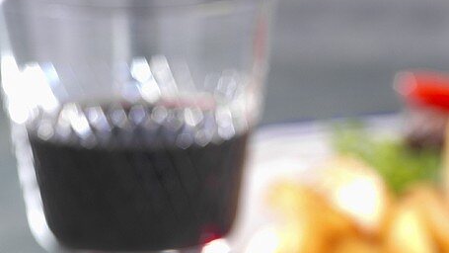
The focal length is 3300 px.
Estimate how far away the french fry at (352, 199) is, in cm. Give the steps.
Opposite edges: (316, 171), (385, 221)
True size ≈ 2.5 cm
Apparent size = √((385 - 316)² + (221 - 171)²) = 85 px
Distance = focal length × true size / apparent size = 3300 × 2.5 / 85 = 97.1 cm
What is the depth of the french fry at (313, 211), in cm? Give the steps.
Opposite edges: (266, 202), (350, 223)
True size ≈ 2.5 cm
Apparent size = √((350 - 266)² + (223 - 202)²) = 87 px
Distance = focal length × true size / apparent size = 3300 × 2.5 / 87 = 94.8 cm
